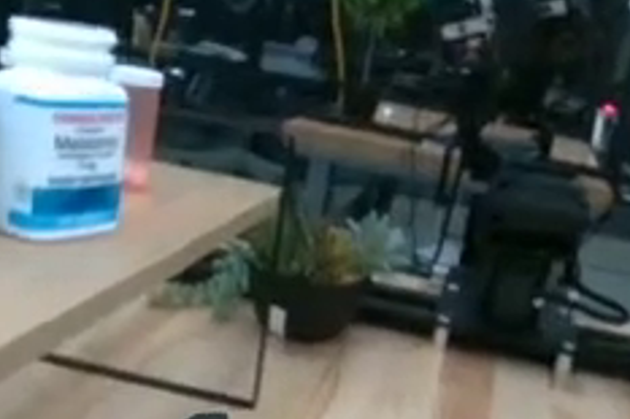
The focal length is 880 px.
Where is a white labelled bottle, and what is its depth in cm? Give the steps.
Pixel: (52, 98)
Endpoints: (53, 239), (58, 23)
Apparent size = sqrt((58 - 53)^2 + (239 - 23)^2) = 216 px
True size ≈ 8.3 cm
Depth = focal length * true size / apparent size = 880 * 8.3 / 216 = 33.8 cm
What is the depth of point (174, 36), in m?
3.548
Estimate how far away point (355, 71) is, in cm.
239.1
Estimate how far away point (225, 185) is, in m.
0.523
